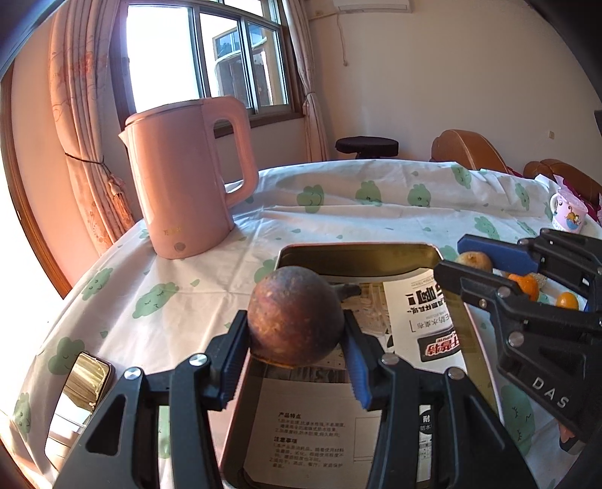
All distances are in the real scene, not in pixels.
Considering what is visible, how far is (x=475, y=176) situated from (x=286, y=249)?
16.34 inches

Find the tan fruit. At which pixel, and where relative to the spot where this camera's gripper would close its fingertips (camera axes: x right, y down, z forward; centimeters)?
(475, 261), offset (10.3, -3.3, -2.9)

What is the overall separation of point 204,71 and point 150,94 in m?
0.400

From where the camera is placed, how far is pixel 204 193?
0.951 feet

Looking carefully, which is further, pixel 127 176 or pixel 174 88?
pixel 174 88

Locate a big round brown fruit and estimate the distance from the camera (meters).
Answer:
(295, 314), 0.090 meters

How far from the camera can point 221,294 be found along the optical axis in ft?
0.776

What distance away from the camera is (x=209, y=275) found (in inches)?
10.46

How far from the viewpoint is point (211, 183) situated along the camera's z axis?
0.295 meters

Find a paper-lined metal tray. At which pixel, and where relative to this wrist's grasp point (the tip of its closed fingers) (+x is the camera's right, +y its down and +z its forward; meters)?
[357, 248], offset (0.059, -0.043, 0.078)

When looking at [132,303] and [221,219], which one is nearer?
[132,303]

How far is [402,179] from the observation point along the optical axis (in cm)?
35.3

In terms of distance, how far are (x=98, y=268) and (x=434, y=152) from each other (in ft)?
7.624

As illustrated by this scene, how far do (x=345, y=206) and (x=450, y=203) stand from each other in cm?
20.0

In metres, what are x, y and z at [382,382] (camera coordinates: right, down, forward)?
(0.032, 0.045, 0.070)

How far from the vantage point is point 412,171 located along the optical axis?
35.7cm

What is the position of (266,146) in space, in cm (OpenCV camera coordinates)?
(-21.2, -84.9, 161.5)

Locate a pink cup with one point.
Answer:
(568,214)

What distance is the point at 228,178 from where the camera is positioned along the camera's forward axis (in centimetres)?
132.3

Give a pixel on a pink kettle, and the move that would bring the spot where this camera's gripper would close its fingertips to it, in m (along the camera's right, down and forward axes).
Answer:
(188, 180), offset (-0.139, -0.136, 0.137)

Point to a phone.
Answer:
(81, 391)

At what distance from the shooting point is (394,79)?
5.425ft

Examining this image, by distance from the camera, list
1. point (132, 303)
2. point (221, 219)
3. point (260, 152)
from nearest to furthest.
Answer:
point (132, 303), point (221, 219), point (260, 152)
